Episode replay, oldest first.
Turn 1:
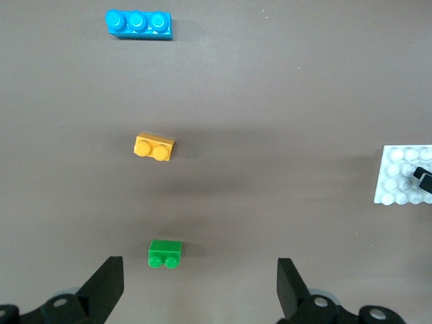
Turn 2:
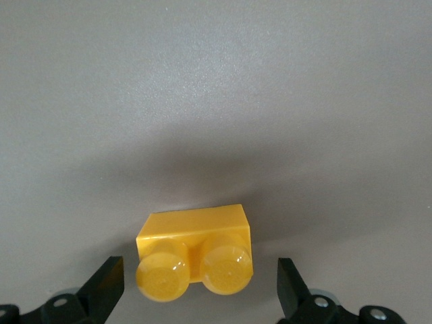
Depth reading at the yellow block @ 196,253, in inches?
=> Close to 5.4 inches.
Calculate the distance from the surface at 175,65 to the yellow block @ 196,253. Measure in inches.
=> approx 4.4 inches
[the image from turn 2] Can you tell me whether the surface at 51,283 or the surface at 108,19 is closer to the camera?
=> The surface at 108,19 is in front.
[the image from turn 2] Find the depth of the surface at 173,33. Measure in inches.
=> 6.2 inches from the camera.
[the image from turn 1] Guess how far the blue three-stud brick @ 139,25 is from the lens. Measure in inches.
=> 15.5 inches.
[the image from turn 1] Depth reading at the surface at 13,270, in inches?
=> The surface at 13,270 sits about 21.7 inches away.
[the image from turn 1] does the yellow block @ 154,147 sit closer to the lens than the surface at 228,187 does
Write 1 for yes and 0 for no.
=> 1
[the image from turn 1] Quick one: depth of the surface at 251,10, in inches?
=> I'd estimate 17.2 inches.
